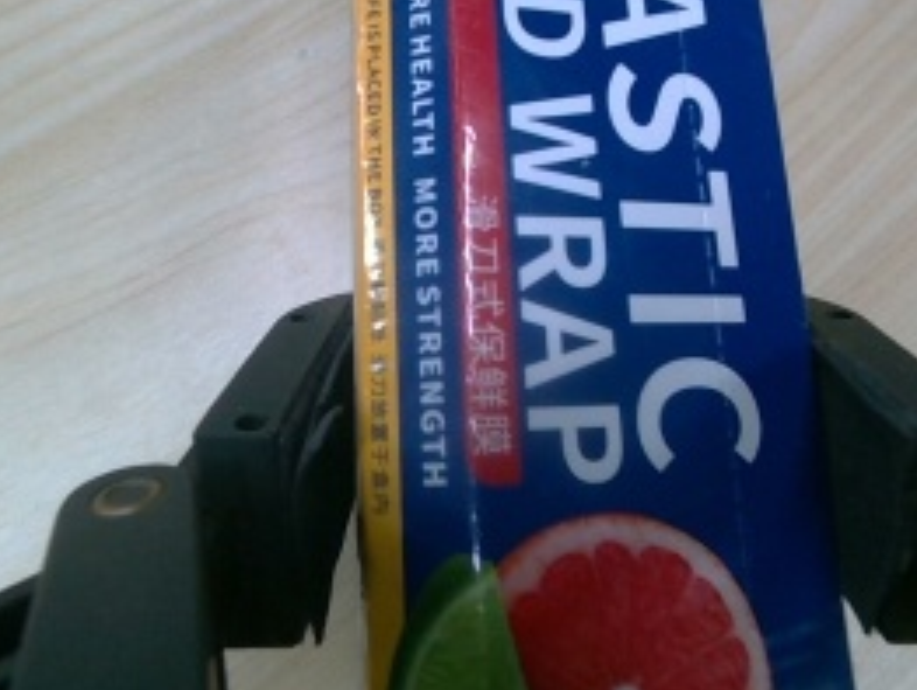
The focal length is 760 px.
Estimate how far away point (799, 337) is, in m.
0.072
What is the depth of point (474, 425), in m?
0.062
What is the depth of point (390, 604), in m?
0.061
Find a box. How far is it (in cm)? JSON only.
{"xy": [600, 572], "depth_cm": 7.1}
